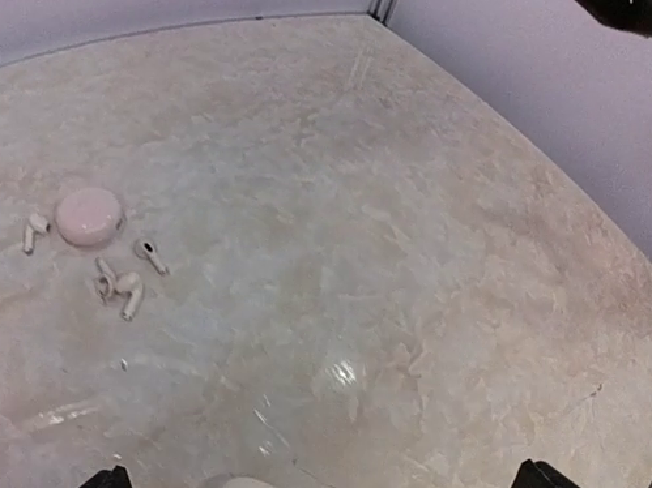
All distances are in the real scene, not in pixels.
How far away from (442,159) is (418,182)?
59mm

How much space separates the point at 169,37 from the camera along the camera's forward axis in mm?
509

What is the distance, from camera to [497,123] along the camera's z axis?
57.0 cm

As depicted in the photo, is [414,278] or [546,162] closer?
[414,278]

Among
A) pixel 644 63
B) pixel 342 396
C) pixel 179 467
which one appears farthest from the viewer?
pixel 644 63

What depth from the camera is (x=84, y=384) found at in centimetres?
23.4

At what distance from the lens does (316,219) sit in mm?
366

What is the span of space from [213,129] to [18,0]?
0.305m

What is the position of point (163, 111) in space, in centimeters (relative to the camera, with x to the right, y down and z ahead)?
(-15.3, -12.8, 41.0)

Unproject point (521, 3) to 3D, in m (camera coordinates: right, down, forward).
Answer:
(0.282, -0.350, 0.565)

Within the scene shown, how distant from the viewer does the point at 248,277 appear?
0.313 metres

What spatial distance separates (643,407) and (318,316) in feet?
0.999

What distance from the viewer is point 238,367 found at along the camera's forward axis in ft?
0.883

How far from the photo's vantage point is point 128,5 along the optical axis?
0.499 meters

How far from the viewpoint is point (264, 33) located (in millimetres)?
570

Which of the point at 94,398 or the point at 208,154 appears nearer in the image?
the point at 94,398

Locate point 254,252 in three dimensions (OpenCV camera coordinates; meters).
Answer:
(-0.051, 0.006, 0.329)

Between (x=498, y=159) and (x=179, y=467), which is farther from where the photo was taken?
(x=498, y=159)

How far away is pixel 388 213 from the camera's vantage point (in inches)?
15.45

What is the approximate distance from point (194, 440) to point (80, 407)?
6.9 centimetres

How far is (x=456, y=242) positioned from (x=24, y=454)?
36.1cm

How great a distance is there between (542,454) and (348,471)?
14.5cm

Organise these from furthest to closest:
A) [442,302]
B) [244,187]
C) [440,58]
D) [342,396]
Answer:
[440,58]
[244,187]
[442,302]
[342,396]
